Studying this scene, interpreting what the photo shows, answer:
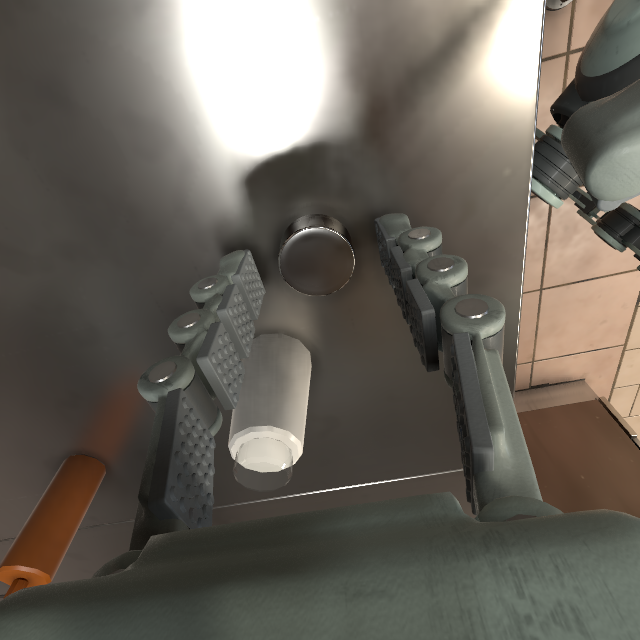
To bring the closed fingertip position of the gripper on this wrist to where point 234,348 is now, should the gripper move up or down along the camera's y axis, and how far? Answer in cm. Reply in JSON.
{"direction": "down", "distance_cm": 2.7}

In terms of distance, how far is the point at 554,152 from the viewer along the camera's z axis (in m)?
0.499

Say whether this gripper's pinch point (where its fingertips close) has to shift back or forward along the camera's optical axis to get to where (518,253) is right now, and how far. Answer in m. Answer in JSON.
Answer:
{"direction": "forward", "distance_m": 0.024}

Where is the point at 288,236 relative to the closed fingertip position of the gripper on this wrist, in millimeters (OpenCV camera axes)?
(-12, -17, 3)

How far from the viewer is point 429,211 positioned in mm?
161

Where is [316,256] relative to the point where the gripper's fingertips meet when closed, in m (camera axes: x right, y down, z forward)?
(0.000, -0.009, 0.007)

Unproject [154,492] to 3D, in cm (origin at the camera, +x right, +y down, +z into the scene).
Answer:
(-3.1, 3.3, 7.1)

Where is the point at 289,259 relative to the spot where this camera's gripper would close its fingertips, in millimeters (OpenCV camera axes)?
(-12, -8, 7)

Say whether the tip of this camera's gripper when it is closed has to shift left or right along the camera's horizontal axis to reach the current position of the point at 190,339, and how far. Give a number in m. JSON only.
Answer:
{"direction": "left", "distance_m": 0.039}

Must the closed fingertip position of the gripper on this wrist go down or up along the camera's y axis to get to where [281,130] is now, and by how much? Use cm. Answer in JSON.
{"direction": "up", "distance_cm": 5.5}

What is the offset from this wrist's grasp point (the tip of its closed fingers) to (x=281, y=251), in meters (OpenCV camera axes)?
(-0.015, -0.011, 0.005)

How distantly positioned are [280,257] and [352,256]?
0.030 metres

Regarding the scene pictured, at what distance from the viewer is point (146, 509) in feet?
0.234

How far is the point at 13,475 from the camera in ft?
0.870

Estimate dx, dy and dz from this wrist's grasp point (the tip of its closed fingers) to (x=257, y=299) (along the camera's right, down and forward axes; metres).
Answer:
(-0.025, 0.009, 0.008)

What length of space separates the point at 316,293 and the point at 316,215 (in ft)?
0.110

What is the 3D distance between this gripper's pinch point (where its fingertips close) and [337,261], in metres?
0.014

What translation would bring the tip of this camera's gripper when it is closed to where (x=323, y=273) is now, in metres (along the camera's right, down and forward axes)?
(0.003, -0.003, 0.011)

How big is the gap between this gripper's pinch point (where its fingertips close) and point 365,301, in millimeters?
45

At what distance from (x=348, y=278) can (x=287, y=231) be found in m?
0.033
